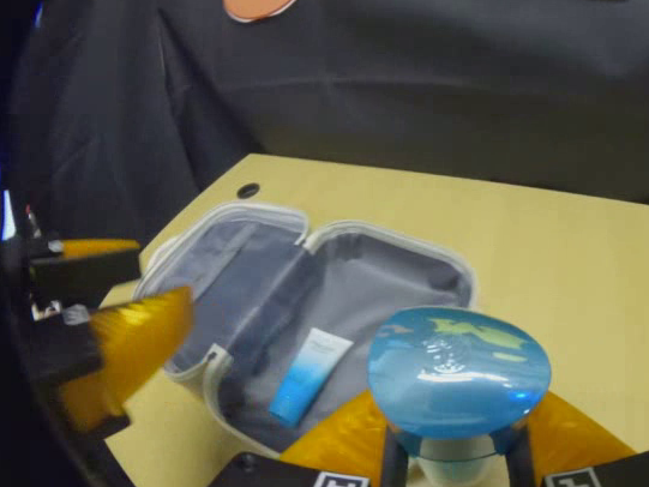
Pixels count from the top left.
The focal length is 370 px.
In this image, the depth of pixel <427, 264> is roughly 16.0 in.
Measured from the camera, pixel <522, 456> is 2.9 in away.
In this image, the depth of the blue-capped bottle at <458, 392> is roughly 3.1 in.
Pixel <242, 401> is at a depth of 15.0 in.
The difference in camera distance, pixel <412, 43> minus pixel <444, 380>, is 15.0 in.
